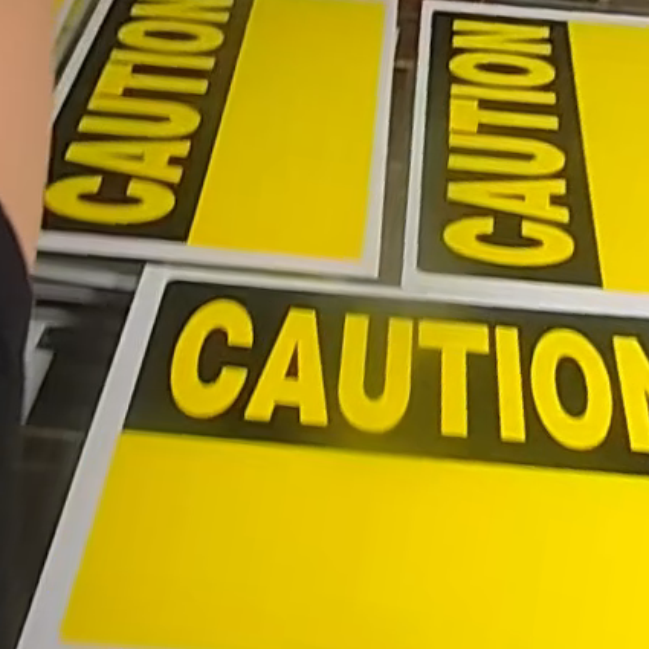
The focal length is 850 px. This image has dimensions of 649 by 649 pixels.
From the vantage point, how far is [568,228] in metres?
0.56

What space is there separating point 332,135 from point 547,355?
0.24 m

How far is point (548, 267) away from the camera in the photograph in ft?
1.78

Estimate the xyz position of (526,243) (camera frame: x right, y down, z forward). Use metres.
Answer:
(0.133, -0.053, 0.557)

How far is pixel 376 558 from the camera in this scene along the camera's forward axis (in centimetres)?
41.7

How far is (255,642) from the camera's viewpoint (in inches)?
15.58

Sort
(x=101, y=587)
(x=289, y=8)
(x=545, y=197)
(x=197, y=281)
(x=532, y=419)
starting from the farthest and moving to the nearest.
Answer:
(x=289, y=8) > (x=545, y=197) > (x=197, y=281) > (x=532, y=419) > (x=101, y=587)

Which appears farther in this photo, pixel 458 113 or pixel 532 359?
pixel 458 113

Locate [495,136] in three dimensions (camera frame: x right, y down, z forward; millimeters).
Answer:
(127, -139, 633)

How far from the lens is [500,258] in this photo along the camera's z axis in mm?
549

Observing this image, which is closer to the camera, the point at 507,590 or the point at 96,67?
the point at 507,590

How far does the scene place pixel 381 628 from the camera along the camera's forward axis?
40.7 cm

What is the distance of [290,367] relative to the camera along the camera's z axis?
47.8 centimetres

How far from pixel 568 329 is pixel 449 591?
0.585ft

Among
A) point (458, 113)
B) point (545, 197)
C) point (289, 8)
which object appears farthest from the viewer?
point (289, 8)

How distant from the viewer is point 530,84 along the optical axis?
2.209 ft

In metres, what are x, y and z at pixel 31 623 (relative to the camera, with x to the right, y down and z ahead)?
(-0.129, 0.132, 0.372)

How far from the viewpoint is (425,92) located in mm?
666

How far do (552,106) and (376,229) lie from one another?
199mm

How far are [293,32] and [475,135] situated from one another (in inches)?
7.42

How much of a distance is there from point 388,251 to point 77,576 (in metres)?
0.28

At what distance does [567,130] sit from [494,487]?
12.65 inches
